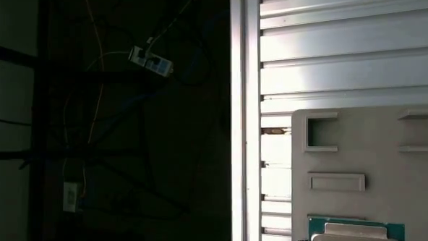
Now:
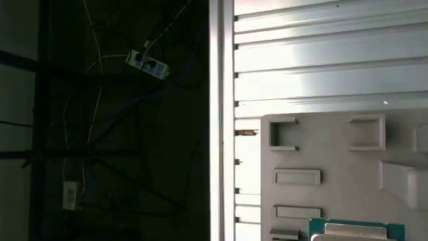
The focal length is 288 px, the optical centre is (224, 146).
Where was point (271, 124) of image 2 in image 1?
[308, 120]
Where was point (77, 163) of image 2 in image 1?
[78, 164]
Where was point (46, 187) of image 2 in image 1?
[45, 188]
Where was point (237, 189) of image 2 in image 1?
[263, 196]
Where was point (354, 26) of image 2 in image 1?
[404, 6]
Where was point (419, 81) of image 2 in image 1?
out of view
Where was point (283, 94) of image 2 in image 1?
[318, 86]
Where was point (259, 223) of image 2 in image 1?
[289, 234]
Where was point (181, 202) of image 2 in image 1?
[186, 204]
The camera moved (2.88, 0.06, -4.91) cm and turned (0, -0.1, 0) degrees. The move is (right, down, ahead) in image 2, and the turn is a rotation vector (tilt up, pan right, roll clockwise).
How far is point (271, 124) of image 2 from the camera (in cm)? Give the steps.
Match in image 1: (308, 120)
Lens distortion: small
Without the rotation = (308, 120) rotated by (0, 0.1, 0) degrees = (309, 120)
Parallax in x = 309 - 271 = 38 px
Pixels from centre = 309 - 224 = 85 px
Depth = (focal length · move right - pixels from centre · move ahead) / parallax = (288 · 2.88 - 85 · (-4.91)) / 38 = (829.44 - (-417.35)) / 38 = 1246.79 / 38 = 32.8 cm
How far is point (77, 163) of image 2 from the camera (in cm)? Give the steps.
Match in image 1: (78, 164)
Lens distortion: small
Without the rotation = (78, 164) rotated by (0, 0.1, 0) degrees = (79, 164)
Parallax in x = 79 - 77 = 2 px, too small to triangulate
Estimated depth ≈ 139.0 cm
